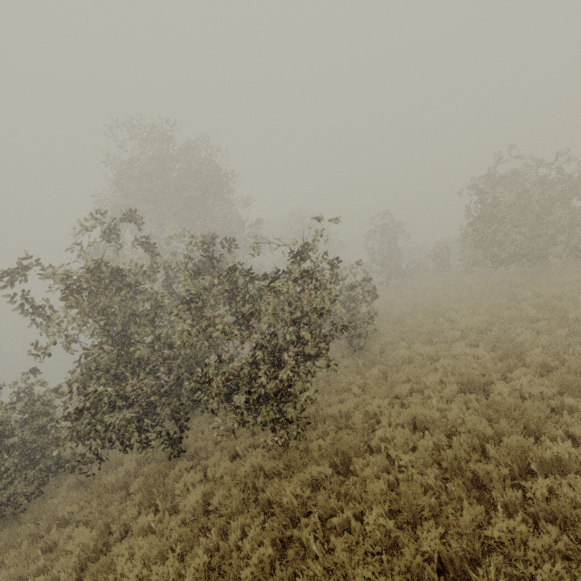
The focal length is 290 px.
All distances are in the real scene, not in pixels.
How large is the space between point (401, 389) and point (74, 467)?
959cm

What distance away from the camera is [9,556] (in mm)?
6590

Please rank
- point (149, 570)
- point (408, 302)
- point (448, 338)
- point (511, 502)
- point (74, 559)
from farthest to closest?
point (408, 302) > point (448, 338) > point (74, 559) > point (149, 570) > point (511, 502)

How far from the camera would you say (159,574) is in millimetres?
4863

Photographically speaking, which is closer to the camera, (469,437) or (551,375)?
(469,437)

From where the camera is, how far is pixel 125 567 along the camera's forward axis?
16.8 ft

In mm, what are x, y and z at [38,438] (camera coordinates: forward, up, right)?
(9320, -4762, -8082)

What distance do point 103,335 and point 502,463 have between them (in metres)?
9.14

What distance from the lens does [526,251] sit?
51.4ft

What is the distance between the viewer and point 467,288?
58.6ft

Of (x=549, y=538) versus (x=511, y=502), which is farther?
(x=511, y=502)

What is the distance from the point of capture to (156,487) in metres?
7.55

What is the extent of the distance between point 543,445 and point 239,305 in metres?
6.92

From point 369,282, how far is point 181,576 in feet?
35.8

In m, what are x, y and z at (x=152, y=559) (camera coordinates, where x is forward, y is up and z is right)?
(5.51, -5.10, -2.61)

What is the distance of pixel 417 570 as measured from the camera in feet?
12.2

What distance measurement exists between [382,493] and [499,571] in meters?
1.77

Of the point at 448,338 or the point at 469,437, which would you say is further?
the point at 448,338

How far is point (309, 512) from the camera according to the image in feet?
18.7

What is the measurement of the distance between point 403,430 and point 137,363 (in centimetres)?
741

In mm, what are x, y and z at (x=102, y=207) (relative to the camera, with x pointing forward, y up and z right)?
(21234, 6072, -13769)

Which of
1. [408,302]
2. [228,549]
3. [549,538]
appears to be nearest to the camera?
[549,538]
